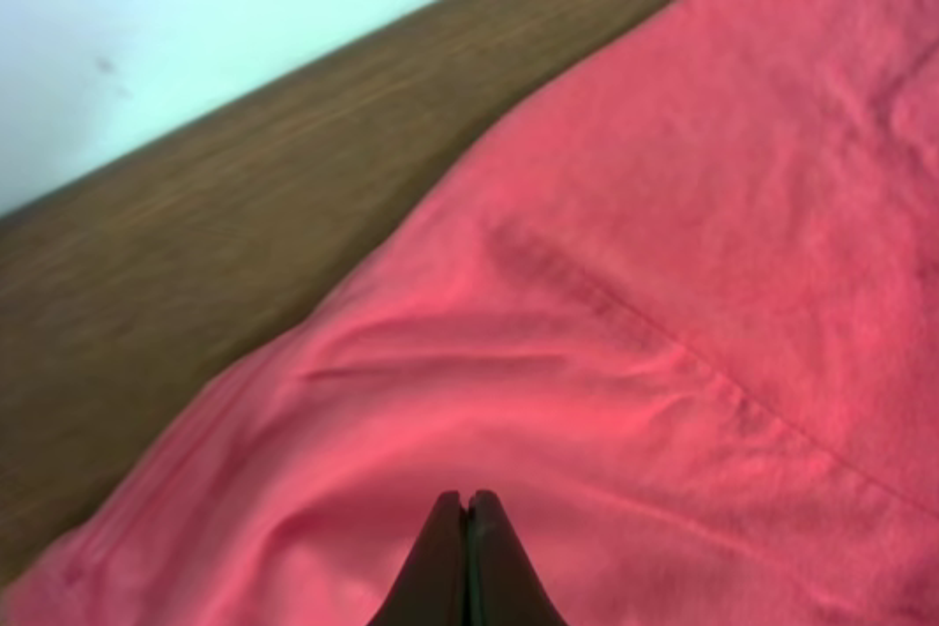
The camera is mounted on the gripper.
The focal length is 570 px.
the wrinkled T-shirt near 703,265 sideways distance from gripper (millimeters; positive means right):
+73
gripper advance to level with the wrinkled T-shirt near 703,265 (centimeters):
9.9
